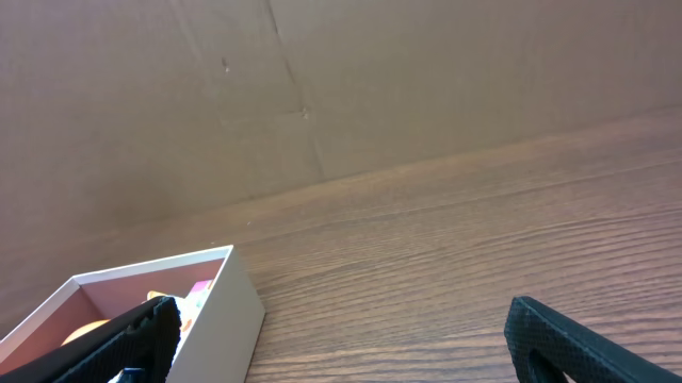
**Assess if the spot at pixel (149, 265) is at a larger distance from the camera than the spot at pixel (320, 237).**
no

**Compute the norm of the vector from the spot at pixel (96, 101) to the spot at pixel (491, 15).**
about 65.5 centimeters

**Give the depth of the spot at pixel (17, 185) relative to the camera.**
about 67.8 centimeters

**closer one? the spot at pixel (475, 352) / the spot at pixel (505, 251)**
the spot at pixel (475, 352)

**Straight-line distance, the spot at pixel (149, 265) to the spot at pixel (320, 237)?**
about 21.1 centimeters

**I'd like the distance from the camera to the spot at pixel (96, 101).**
about 58.9 centimeters

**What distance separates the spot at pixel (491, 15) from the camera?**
about 50.4 centimeters

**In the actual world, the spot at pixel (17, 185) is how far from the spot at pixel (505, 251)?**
about 87.3 centimeters

